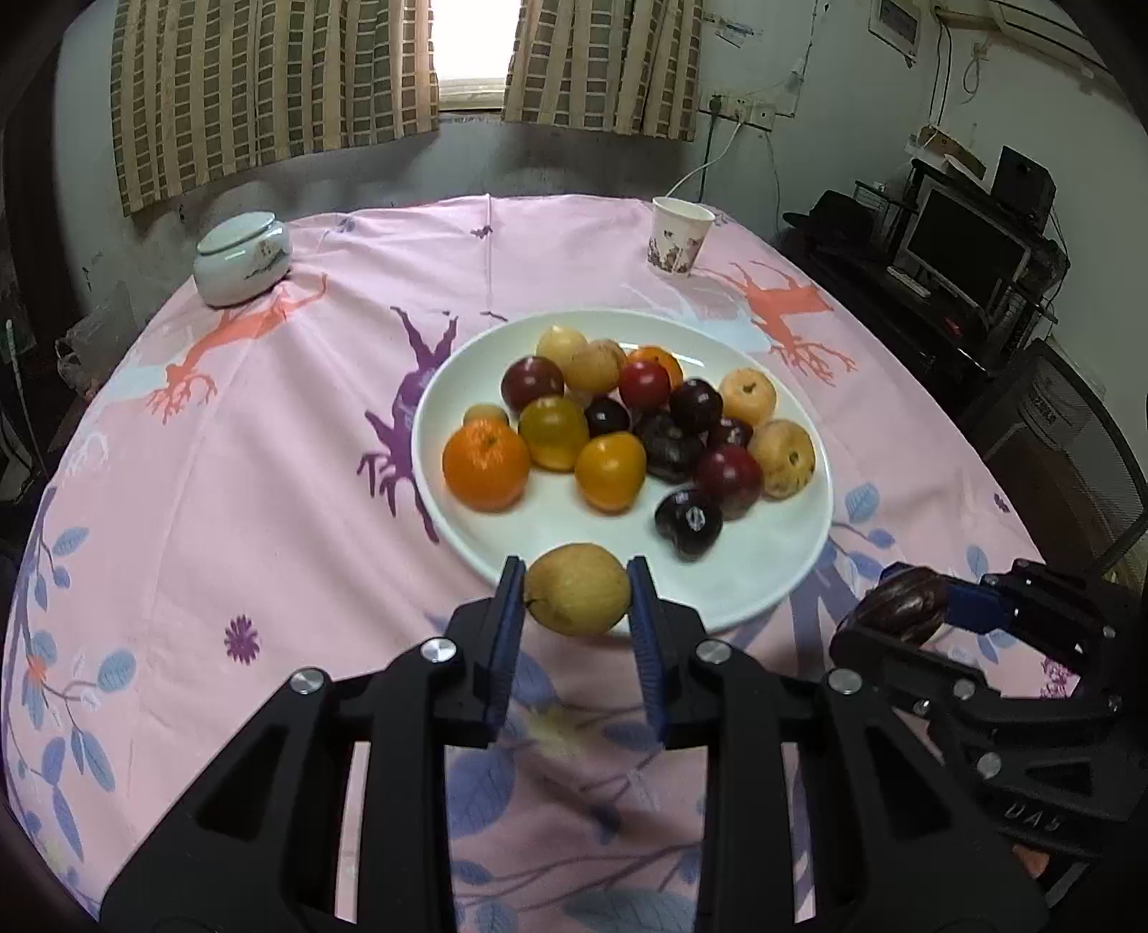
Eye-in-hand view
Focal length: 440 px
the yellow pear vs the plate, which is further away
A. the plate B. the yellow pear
A
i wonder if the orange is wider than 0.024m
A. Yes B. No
A
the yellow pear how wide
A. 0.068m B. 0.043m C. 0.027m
C
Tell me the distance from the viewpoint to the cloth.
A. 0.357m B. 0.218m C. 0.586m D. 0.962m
B
